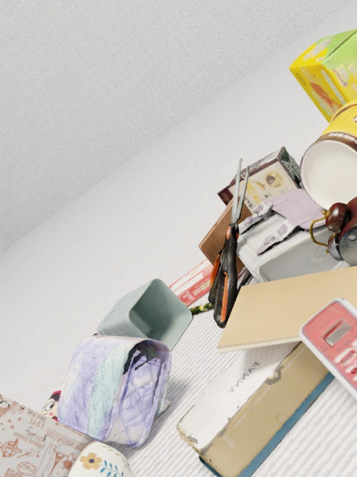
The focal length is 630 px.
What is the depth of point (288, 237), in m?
0.797
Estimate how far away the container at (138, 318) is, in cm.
97.8
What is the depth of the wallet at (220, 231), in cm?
95.7
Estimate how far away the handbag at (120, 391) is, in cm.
83.5
